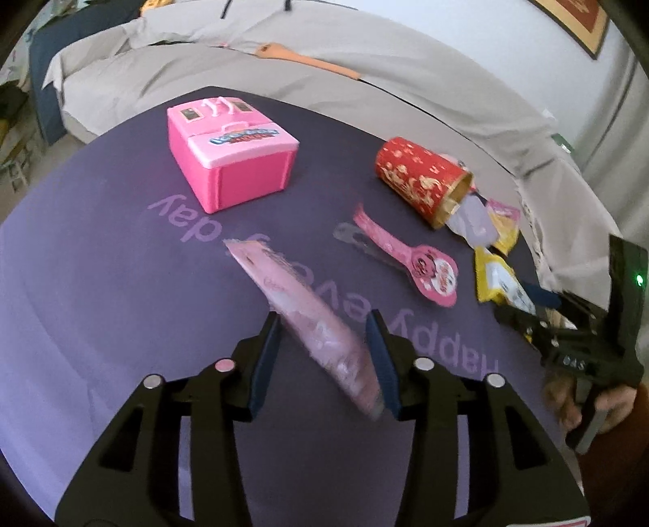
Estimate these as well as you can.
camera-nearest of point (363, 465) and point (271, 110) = point (363, 465)
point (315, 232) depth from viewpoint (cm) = 17.8
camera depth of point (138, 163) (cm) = 16.8
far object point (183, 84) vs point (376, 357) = point (183, 84)
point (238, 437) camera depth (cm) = 8.7
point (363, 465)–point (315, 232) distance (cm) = 15.2
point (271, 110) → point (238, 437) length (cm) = 35.6
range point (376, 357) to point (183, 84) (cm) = 70.8
